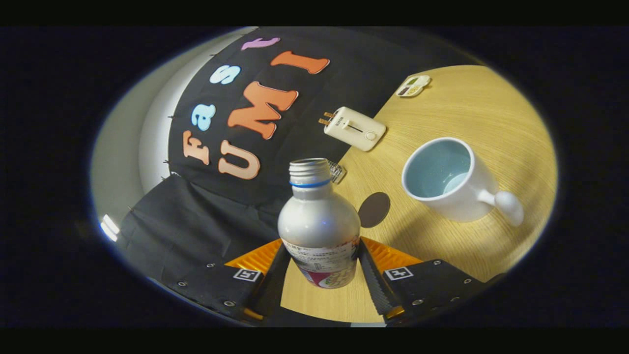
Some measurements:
| the cream charger block @ x=355, y=128 depth (from camera) (centimeters) | 42.9 |
| the spot at pixel x=450, y=157 camera depth (centimeters) | 13.1 |
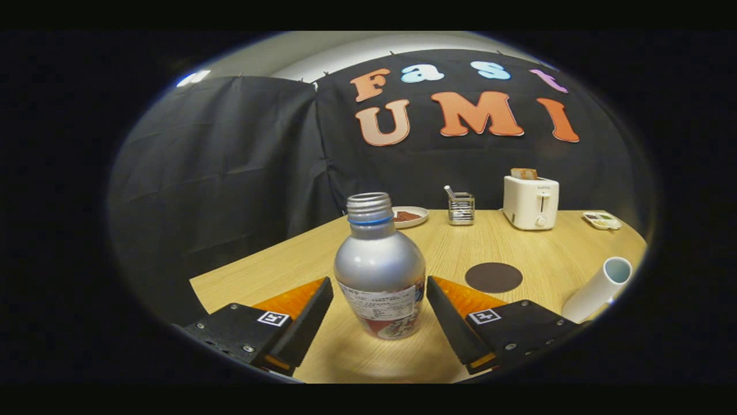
| the white toaster @ x=530, y=202 depth (from camera) (centimeters) | 34.9 |
| the spot at pixel x=464, y=104 camera depth (centimeters) | 61.8 |
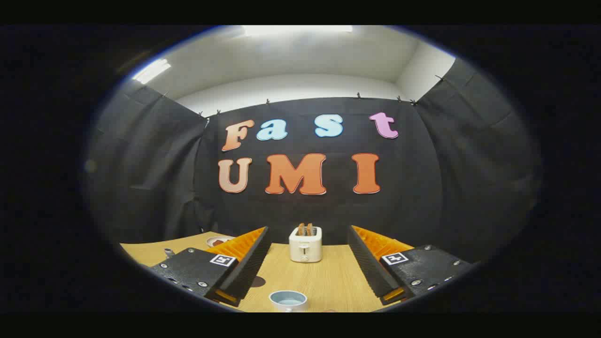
| the spot at pixel x=393, y=194 depth (from camera) (centimeters) | 80.8 |
| the spot at pixel x=185, y=119 camera depth (centimeters) | 100.6 |
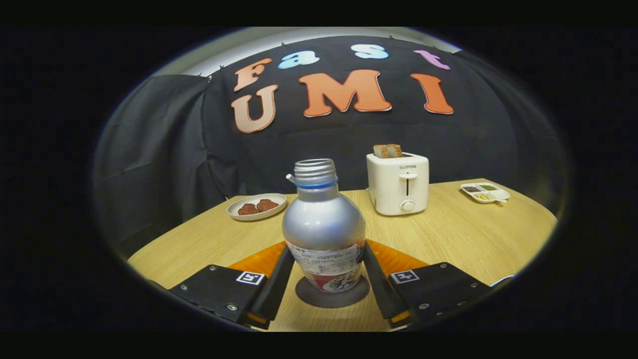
| the wooden table @ x=448, y=240 depth (from camera) (centimeters) | 21.7 |
| the white toaster @ x=398, y=185 camera depth (centimeters) | 32.1 |
